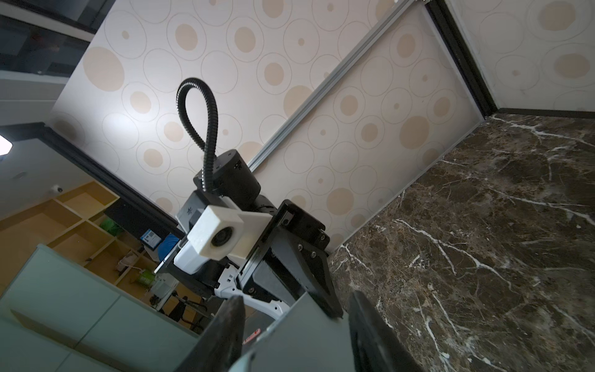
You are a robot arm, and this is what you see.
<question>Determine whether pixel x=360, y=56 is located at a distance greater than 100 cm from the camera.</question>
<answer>no</answer>
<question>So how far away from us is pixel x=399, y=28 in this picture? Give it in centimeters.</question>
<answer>roughly 61.0 cm</answer>
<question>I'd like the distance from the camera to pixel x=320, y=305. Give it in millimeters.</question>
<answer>roughly 161 mm</answer>
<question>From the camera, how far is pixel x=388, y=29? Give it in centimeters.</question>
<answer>roughly 60.5 cm</answer>
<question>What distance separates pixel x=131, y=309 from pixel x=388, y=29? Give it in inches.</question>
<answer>roughly 115.0 in</answer>
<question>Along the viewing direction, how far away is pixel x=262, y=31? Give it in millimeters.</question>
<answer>roughly 584 mm</answer>
